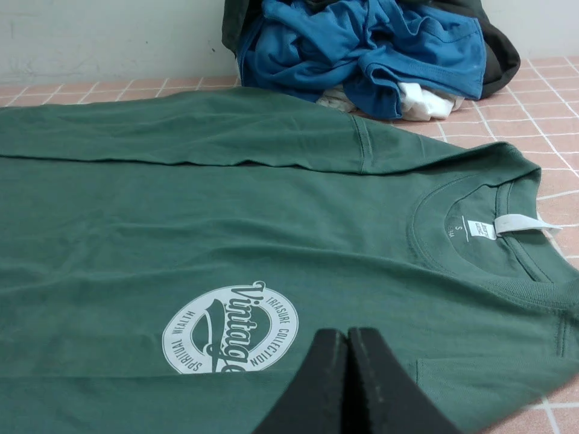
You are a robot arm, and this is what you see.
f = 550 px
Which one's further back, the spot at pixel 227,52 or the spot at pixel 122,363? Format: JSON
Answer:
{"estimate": "spot at pixel 227,52"}
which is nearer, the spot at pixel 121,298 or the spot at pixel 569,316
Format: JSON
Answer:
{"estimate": "spot at pixel 569,316"}
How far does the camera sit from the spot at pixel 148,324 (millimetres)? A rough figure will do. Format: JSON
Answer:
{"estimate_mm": 347}
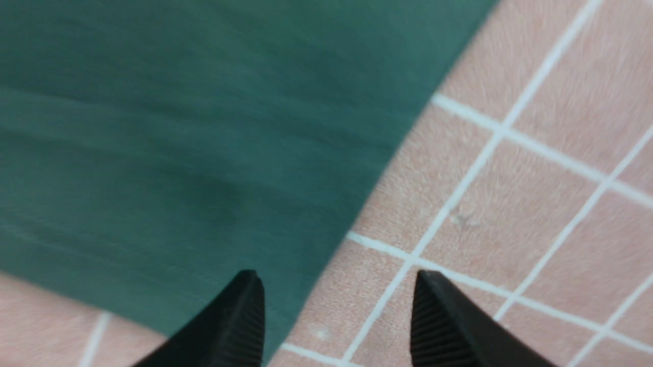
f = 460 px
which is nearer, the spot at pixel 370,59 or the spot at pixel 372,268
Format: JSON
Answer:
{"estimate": "spot at pixel 370,59"}
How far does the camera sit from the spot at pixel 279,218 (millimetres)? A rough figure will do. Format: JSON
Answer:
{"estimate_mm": 136}
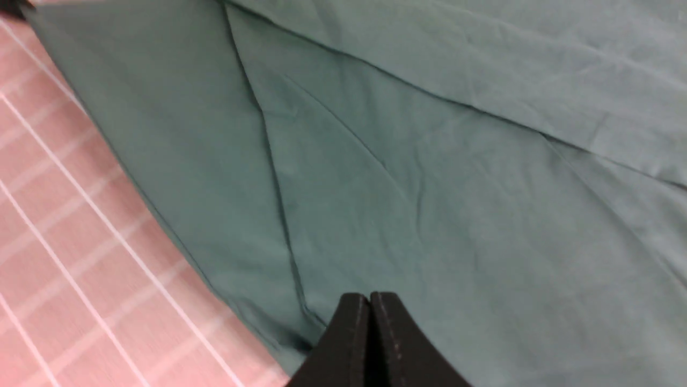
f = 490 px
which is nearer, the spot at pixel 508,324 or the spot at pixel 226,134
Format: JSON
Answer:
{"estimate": "spot at pixel 508,324"}
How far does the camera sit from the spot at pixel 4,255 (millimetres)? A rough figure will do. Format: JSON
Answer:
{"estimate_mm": 355}
